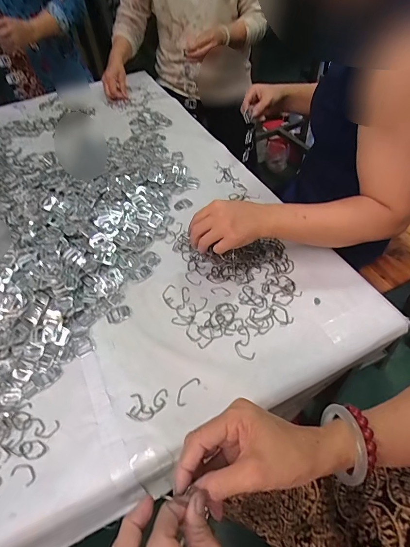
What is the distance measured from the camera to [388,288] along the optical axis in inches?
30.04

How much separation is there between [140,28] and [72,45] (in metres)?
0.255

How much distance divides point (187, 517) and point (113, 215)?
53.9 cm

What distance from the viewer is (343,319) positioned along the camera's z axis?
0.527 meters

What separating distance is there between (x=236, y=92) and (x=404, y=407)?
1122mm

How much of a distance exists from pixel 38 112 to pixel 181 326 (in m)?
0.863

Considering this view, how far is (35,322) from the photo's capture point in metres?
0.521

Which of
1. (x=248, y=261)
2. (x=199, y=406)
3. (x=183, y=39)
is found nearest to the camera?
(x=199, y=406)

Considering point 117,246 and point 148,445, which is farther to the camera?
point 117,246

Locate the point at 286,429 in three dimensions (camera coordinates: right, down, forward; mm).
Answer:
(66, 125, 272)

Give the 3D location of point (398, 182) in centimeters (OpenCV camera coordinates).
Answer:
(29.7, -14.0, 51.9)

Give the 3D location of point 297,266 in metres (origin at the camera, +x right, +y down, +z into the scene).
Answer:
(0.161, -0.011, 0.590)

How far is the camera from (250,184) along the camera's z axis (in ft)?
2.425

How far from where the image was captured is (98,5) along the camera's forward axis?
1769 mm

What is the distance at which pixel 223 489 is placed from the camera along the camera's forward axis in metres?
0.248

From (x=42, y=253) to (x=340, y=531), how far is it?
56.4 cm

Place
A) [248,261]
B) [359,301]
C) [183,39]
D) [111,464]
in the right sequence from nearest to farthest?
[111,464], [359,301], [248,261], [183,39]

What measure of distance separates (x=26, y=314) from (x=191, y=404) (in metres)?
0.290

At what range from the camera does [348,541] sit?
35.6cm

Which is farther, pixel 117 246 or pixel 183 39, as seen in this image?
pixel 183 39

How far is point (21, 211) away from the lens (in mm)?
612

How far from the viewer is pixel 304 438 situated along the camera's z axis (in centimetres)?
27.1

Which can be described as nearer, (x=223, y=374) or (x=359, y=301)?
(x=223, y=374)
